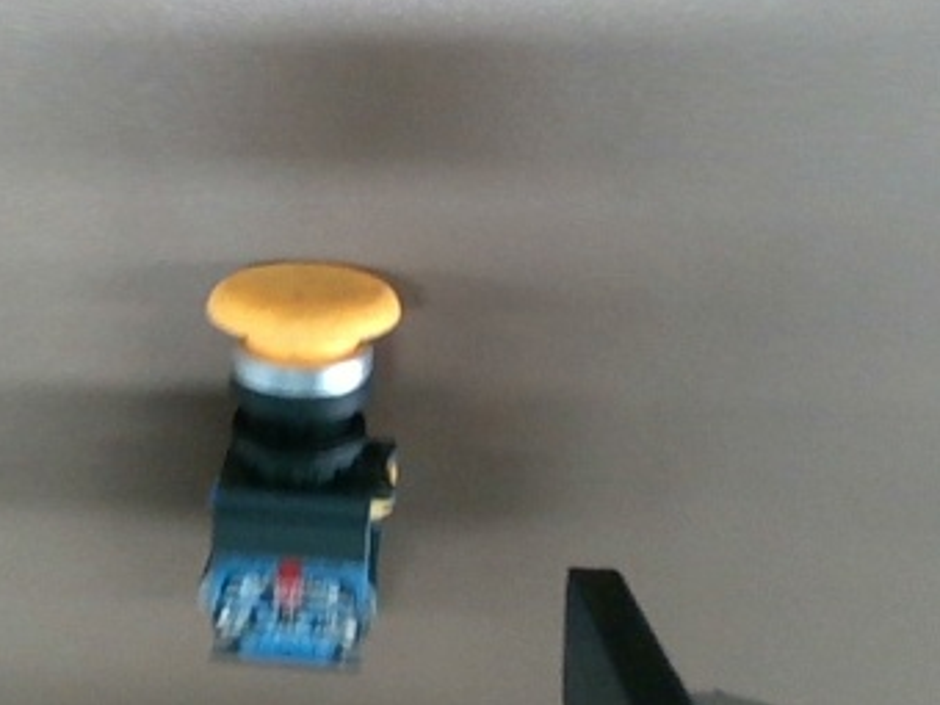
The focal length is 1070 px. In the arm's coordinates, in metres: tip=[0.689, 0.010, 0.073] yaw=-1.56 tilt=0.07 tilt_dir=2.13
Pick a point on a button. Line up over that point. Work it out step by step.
Button: pixel (299, 369)
Spot straight below the gripper: (293, 462)
Gap right in the image ≈ 0.002 m
Gap up in the image ≈ 0.020 m
Image right, in the arm's axes = (cos(yaw), sin(yaw)) = (cos(-1.56), sin(-1.56)) = (0.011, -1.000)
Image up, in the arm's axes = (-sin(yaw), cos(yaw)) = (1.000, 0.011)
Move = gap right × image right + gap up × image up = 0.002 × (0.011, -1.000) + 0.020 × (1.000, 0.011) = (0.020, -0.002) m
Target = tip + move = (0.689, 0.010) + (0.020, -0.002) = (0.709, 0.008) m
Distance to move = √(0.020² + (-0.002)²) = 0.02010 m
Already lined up (within 0.02 m)? 0.02010 ≥ 0.02, so no
